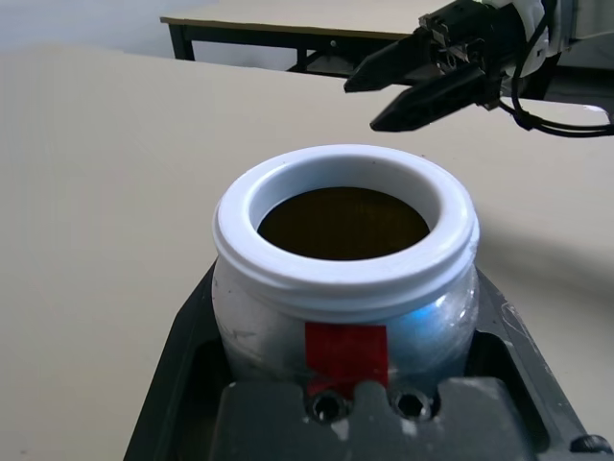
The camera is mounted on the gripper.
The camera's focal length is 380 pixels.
[request] Could you figure out which of pixel column 329, row 174 and the bottle at column 345, row 279 is farther away?
[reply] pixel column 329, row 174
[request] Estimate the camera's range to pixel column 325, row 401. Report lengths in millimeters.
[reply] 61
[request] How far away from the viewer does pixel column 454, row 330 sit? Report lengths in millimeters.
[reply] 73
[request] Guess how far pixel column 249, row 359 is from the lens. Report lengths in millimeters.
[reply] 74
[request] the depth at pixel column 243, row 373? Report lengths in millimeters.
[reply] 77
[request] the depth at pixel column 262, row 330? Report lengths in millimeters.
[reply] 71
